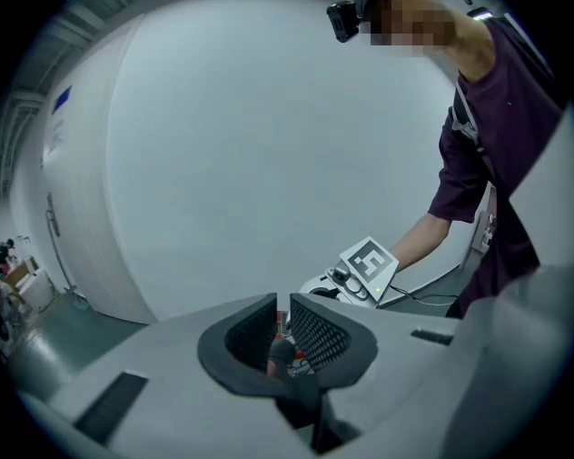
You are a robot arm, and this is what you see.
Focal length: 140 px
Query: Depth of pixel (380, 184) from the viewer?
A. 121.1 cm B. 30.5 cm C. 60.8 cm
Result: C.
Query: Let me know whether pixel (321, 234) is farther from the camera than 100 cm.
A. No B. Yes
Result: A.
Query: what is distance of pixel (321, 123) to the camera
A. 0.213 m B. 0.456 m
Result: B.
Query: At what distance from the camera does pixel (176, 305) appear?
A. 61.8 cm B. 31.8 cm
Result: A.
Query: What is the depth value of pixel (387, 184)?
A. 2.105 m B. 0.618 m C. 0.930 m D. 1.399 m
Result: B.
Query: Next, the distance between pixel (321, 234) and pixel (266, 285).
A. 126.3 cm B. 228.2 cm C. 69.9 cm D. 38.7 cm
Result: D.
